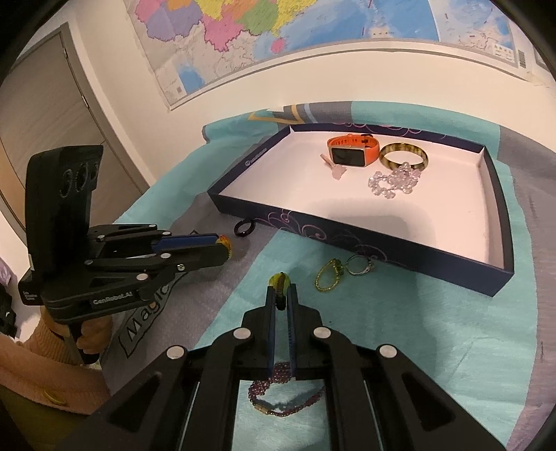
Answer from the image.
[INFO] dist the point at (x=382, y=330) to the point at (x=268, y=246) (m): 0.121
[INFO] further back: the point at (x=168, y=196) or the point at (x=377, y=282): point at (x=168, y=196)
[INFO] the point at (x=413, y=85) observed depth (m): 0.211
[INFO] farther one between the point at (x=184, y=130) and the point at (x=382, y=330): point at (x=184, y=130)
[INFO] distance camera to the point at (x=268, y=246) (m): 0.196
